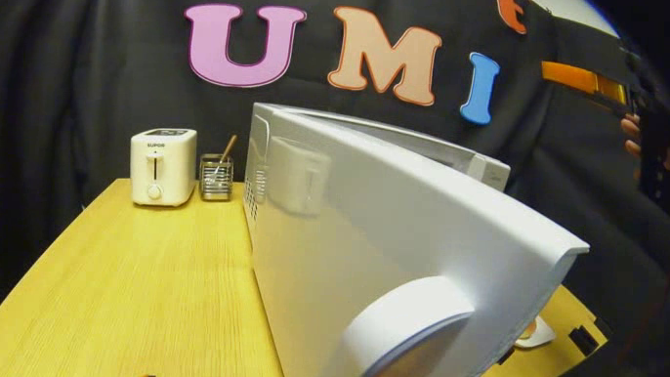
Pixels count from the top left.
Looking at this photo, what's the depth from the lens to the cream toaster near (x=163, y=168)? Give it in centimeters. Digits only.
55.9
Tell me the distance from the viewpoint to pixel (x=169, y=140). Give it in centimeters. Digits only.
55.4
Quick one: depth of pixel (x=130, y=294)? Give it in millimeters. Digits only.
305
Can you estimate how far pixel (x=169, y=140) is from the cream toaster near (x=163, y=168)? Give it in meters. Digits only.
0.067
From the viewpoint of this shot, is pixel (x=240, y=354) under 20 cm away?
No
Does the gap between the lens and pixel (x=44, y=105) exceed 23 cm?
Yes
